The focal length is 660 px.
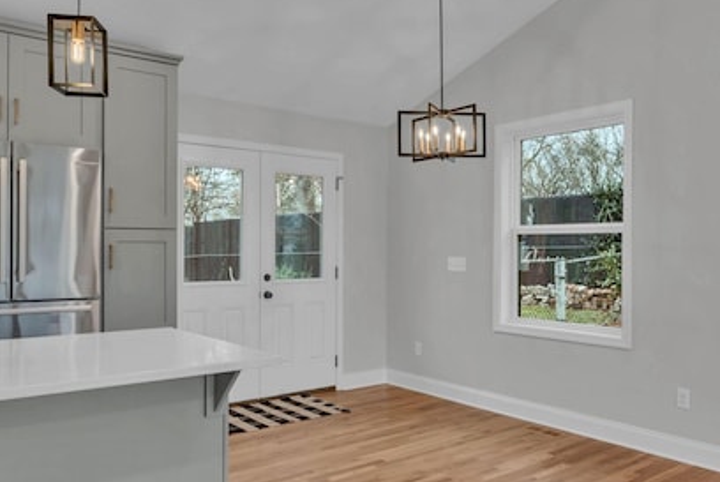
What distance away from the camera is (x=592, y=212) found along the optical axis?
446 cm

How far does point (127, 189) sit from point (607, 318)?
10.7ft

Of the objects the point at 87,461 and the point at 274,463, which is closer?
the point at 87,461

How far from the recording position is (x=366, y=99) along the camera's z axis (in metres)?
5.55

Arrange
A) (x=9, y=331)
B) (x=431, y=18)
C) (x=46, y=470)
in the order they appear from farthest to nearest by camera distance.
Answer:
1. (x=431, y=18)
2. (x=9, y=331)
3. (x=46, y=470)

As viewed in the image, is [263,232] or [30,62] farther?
[263,232]

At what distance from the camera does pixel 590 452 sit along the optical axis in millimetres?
4000

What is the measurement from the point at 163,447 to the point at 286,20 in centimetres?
302

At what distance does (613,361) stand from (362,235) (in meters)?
2.48

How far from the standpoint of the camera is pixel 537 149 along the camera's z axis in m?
4.85

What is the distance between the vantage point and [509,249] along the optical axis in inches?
197

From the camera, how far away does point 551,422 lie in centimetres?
456

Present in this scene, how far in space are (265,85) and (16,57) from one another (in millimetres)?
1753

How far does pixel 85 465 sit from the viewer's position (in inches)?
85.2

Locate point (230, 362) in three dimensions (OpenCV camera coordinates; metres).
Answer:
(-0.42, 0.39, 2.13)

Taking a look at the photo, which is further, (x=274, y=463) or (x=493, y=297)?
(x=493, y=297)

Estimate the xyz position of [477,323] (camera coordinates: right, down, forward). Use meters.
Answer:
(0.93, 0.66, 5.15)

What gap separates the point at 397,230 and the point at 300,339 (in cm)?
132

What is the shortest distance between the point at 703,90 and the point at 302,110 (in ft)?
9.87

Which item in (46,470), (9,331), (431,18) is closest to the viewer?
(46,470)

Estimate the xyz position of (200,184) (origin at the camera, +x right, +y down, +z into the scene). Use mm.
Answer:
(-1204, -426, 5015)

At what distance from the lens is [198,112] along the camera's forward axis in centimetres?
498

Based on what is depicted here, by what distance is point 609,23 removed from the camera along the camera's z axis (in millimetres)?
4242
